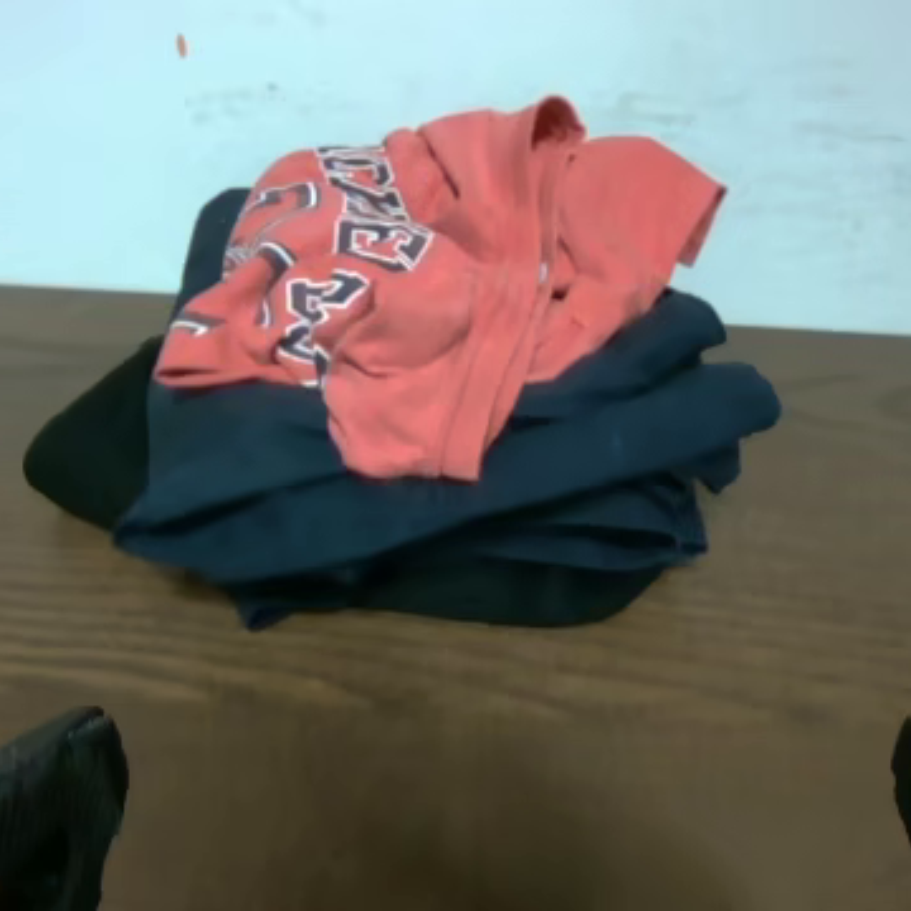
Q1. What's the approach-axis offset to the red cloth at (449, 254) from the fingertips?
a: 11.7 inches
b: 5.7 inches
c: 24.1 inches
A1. a

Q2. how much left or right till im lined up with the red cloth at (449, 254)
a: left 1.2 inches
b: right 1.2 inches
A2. a

